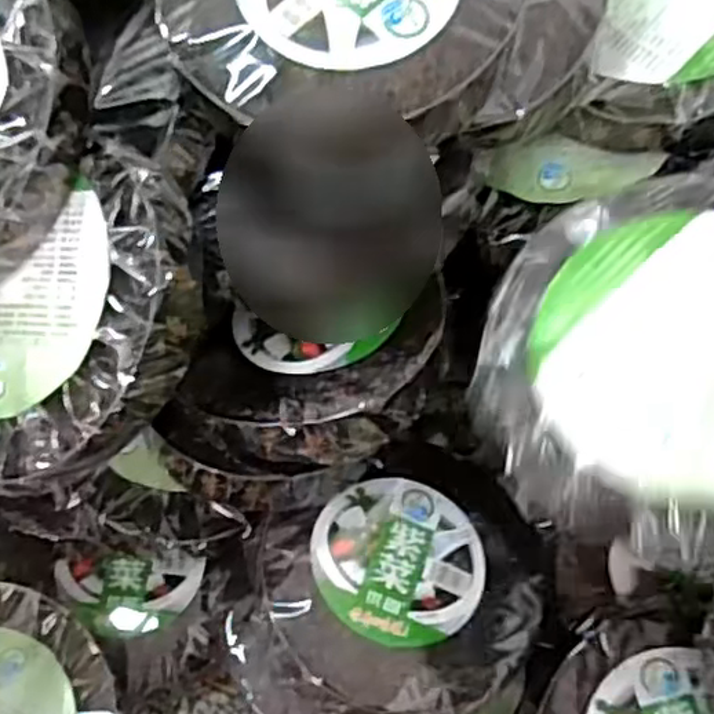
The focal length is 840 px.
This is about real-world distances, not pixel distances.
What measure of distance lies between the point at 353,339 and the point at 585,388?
0.536 feet

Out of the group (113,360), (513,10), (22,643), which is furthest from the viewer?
(22,643)

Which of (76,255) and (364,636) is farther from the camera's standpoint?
(364,636)

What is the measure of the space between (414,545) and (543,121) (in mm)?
292

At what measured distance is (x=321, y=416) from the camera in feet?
1.734

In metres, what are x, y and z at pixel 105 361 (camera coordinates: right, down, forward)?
(-0.130, 0.003, 0.427)

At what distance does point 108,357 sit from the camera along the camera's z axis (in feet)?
1.401

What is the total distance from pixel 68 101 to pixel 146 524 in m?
0.326

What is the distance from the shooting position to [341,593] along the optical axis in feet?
1.856

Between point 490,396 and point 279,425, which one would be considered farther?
point 279,425

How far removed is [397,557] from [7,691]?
0.956ft

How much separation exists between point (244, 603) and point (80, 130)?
35.1 cm

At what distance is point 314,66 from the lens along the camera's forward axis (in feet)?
1.469

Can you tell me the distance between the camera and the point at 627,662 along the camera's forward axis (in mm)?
570

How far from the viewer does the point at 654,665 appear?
57.0cm

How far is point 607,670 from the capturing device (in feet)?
1.866

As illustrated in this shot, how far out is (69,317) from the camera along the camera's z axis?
0.436m

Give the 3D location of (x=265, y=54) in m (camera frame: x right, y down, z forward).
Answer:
(-0.050, -0.161, 0.454)

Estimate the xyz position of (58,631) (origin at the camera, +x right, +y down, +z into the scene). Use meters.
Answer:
(-0.223, 0.206, 0.608)

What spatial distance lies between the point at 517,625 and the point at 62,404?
35.3 centimetres

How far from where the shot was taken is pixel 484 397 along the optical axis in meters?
0.452

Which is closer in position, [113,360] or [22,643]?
[113,360]

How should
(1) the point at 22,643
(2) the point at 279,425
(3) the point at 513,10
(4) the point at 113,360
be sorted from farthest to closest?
(1) the point at 22,643, (2) the point at 279,425, (3) the point at 513,10, (4) the point at 113,360
